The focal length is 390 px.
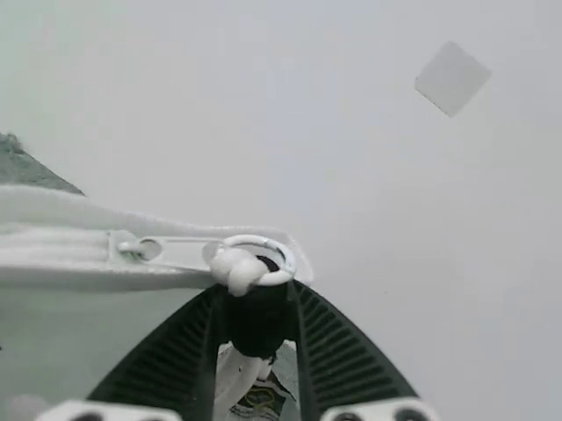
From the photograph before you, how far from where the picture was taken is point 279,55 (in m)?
0.402

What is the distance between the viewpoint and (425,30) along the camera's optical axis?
37.3 centimetres

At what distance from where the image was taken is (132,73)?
43.0 cm

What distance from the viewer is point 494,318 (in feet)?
1.288

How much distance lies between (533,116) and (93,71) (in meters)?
0.450

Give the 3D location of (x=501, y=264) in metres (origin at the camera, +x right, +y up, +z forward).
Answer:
(0.209, -0.053, 0.390)

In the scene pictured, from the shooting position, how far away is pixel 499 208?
0.385 metres

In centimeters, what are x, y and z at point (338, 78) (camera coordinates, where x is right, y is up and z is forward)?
(4.9, 13.2, 39.3)

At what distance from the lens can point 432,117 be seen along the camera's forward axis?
1.249 ft

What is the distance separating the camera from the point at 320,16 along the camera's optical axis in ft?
1.280

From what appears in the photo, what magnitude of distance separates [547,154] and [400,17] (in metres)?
0.187

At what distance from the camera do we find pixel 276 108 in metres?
0.410

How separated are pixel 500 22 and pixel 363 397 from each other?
15.54 inches

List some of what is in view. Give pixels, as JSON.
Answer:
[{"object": "slider", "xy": [141, 248]}]

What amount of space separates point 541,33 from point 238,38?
0.942 feet
